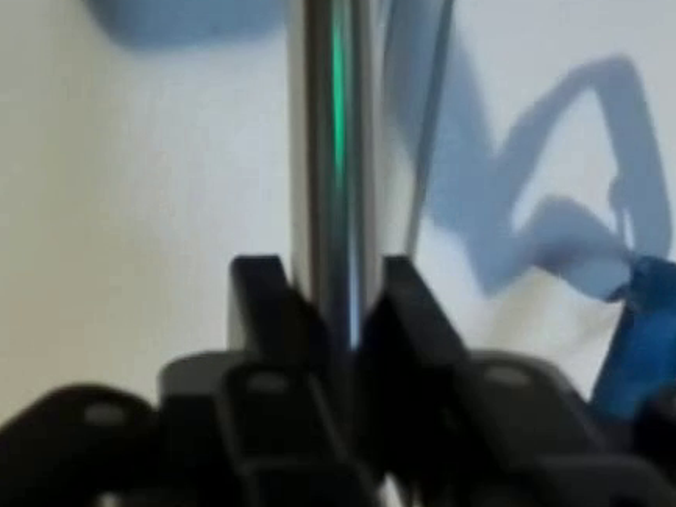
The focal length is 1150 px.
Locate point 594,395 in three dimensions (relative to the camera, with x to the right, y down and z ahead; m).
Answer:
(0.058, 0.033, 0.284)

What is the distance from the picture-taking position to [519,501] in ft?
0.359

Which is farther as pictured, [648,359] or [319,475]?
[648,359]

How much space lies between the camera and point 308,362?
0.448 ft

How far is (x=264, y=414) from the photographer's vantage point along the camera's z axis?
0.121 metres

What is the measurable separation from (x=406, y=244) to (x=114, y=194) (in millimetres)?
67

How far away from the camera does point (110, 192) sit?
236 mm

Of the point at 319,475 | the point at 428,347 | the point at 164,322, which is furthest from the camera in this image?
the point at 164,322

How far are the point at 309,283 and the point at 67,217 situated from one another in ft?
0.289

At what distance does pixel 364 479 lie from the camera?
0.341 feet

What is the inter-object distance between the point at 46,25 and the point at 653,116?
138 mm

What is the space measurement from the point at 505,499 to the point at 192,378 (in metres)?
0.042

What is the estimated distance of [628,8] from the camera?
0.869ft

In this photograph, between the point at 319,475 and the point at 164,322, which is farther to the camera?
the point at 164,322

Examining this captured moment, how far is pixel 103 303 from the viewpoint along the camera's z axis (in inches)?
9.48

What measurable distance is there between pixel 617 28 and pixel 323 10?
0.403 feet

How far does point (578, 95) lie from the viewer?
0.266 m

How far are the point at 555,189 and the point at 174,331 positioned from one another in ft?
0.300

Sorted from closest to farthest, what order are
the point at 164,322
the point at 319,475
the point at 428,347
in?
the point at 319,475 < the point at 428,347 < the point at 164,322

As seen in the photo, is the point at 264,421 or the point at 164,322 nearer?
the point at 264,421

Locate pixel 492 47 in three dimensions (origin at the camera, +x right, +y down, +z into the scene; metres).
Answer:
(0.032, -0.045, 0.257)

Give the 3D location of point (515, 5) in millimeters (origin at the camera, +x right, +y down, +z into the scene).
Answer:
(37, -54, 256)

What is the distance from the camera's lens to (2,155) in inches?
8.94
